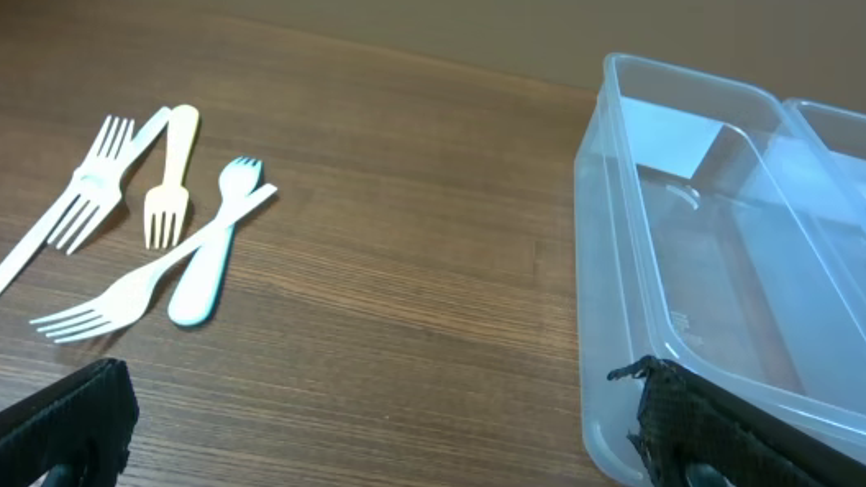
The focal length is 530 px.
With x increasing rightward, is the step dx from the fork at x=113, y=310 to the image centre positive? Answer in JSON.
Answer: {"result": "yes"}
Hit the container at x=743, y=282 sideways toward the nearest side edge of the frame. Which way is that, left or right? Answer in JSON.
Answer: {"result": "right"}
